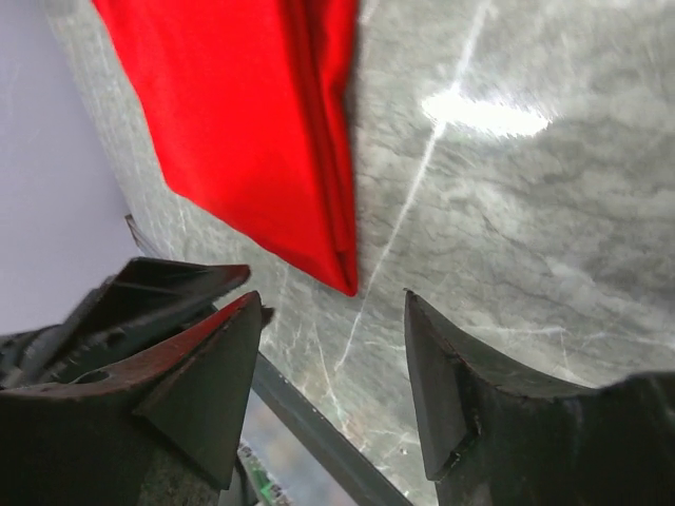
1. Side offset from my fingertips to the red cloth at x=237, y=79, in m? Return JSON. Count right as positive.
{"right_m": -0.053}
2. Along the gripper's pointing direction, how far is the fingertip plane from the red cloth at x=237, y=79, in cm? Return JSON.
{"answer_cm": 12.7}
